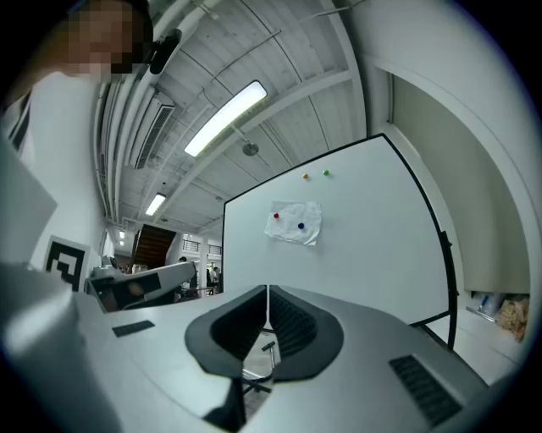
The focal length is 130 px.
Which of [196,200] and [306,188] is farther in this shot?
[196,200]

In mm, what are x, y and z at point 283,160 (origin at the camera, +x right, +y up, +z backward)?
(242, 1055, -2208)

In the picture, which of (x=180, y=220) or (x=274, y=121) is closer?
(x=274, y=121)

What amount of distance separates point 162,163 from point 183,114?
106.1cm

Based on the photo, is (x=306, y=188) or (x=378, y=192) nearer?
(x=378, y=192)

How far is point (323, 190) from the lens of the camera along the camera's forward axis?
2.111 feet

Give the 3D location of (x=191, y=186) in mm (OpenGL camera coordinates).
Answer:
(-1600, 648, -2347)

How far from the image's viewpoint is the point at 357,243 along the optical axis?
0.483 meters

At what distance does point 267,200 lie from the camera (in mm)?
837

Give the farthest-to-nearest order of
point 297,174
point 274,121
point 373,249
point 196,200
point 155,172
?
point 196,200 > point 155,172 > point 274,121 > point 297,174 > point 373,249

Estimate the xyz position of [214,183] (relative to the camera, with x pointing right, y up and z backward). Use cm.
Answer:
(-111.1, 70.3, -240.7)

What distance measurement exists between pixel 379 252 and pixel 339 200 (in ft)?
0.982

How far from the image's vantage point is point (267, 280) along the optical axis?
26.11 inches

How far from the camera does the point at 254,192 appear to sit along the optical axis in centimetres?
93.2

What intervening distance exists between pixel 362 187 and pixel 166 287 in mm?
741

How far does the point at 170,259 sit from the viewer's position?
13.493 ft

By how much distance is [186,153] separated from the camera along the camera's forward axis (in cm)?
172.3

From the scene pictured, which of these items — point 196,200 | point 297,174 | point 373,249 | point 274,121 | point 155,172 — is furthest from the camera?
point 196,200

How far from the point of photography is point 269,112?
128.0 centimetres

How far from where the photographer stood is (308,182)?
2.323 ft

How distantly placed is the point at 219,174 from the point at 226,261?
6.117 feet

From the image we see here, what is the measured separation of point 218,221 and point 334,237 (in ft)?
12.153

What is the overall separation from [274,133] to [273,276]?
1909 mm
